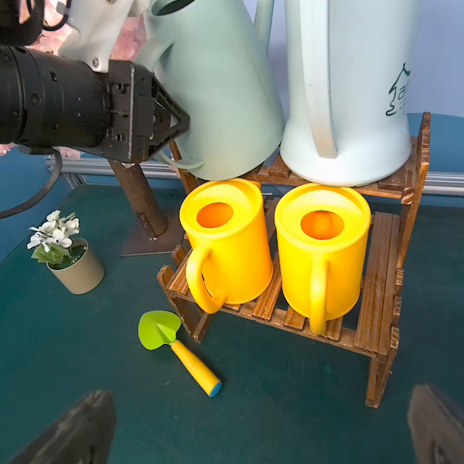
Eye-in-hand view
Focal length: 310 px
Determine the axial distance between the fingertips and the yellow handle at [206, 378].
1) 26.7 centimeters 2) 37.4 centimeters
1
what sideways move puts the gripper in line with the yellow handle at [206, 378]?
1) right: 6.5 centimeters 2) left: 6.5 centimeters
2
